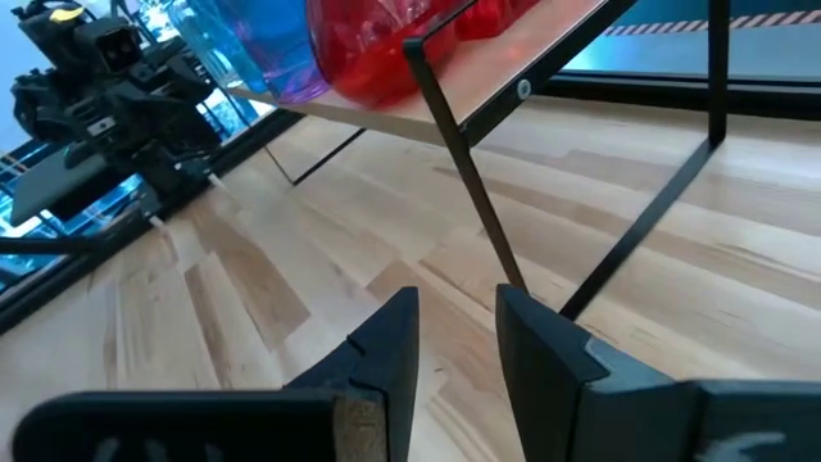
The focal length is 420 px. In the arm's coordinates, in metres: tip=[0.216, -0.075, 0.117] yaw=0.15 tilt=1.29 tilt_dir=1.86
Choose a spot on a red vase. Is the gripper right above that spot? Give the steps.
Red vase: pixel (361, 27)
Spot straight below the gripper: below the image
Error right in the image ≈ -0.017 m
Error up in the image ≈ 0.125 m
Image right, in the arm's axes = (cos(yaw), sin(yaw)) = (cos(0.15), sin(0.15)) = (0.989, 0.149)
Image up, in the arm's axes = (-sin(yaw), cos(yaw)) = (-0.149, 0.989)
Move = error right × image right + error up × image up = -0.017 × (0.989, 0.149) + 0.125 × (-0.149, 0.989) = (-0.035, 0.121) m
New position = tip + move = (0.216, -0.075) + (-0.035, 0.121) = (0.181, 0.046) m
Distance to move = √((-0.035)² + 0.121²) = 0.126 m
Lined up (within 0.02 m)? 0.126 ≥ 0.02, so no
